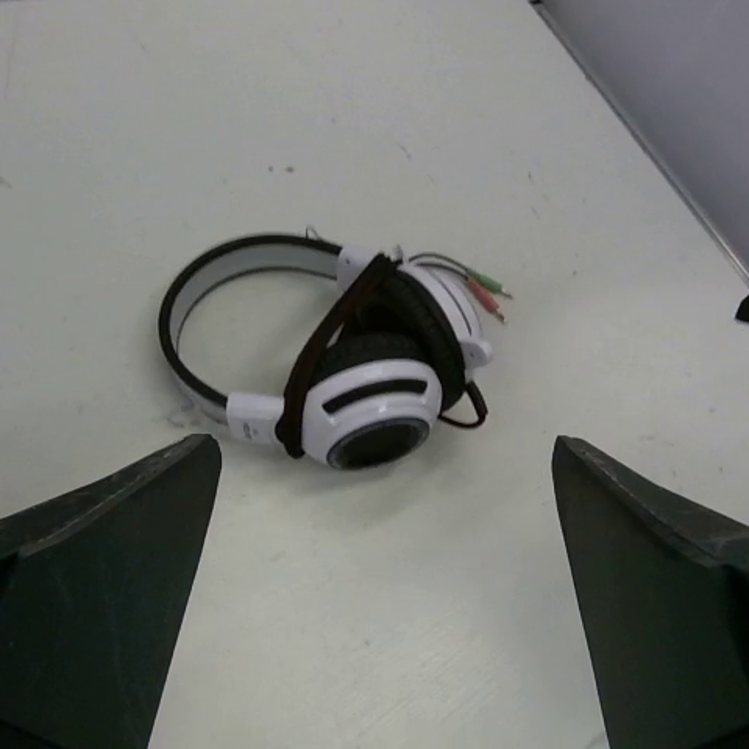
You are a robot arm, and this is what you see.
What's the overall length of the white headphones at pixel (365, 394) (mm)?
Best guess, 215 mm.
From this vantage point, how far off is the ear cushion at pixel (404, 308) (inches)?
The camera is 14.7 in from the ear cushion at pixel (404, 308).
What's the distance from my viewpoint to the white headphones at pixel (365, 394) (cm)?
Roughly 34.7 cm.
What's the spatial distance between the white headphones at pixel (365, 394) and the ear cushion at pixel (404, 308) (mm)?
It's about 62 mm.
